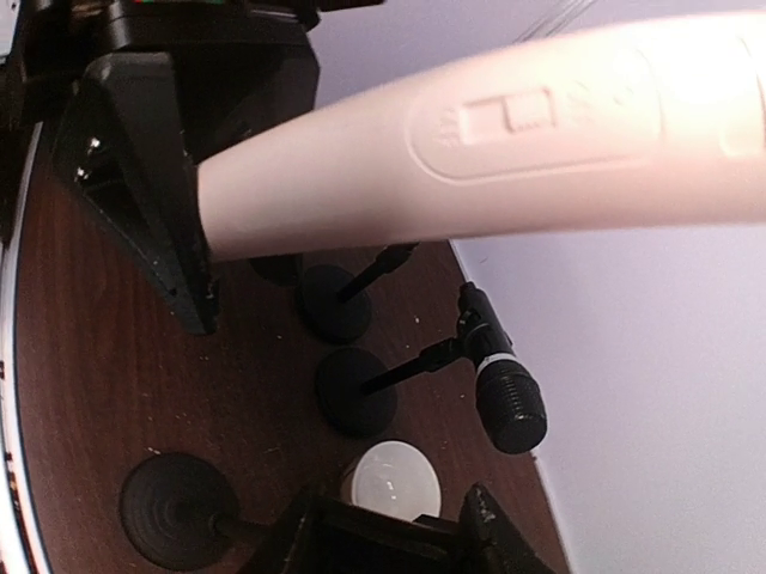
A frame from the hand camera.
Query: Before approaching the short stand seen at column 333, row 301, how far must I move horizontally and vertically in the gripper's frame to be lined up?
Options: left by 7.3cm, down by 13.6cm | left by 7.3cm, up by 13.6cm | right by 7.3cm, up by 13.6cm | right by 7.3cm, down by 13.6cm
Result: left by 7.3cm, down by 13.6cm
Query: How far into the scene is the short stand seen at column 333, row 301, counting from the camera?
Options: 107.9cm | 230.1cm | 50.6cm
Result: 50.6cm
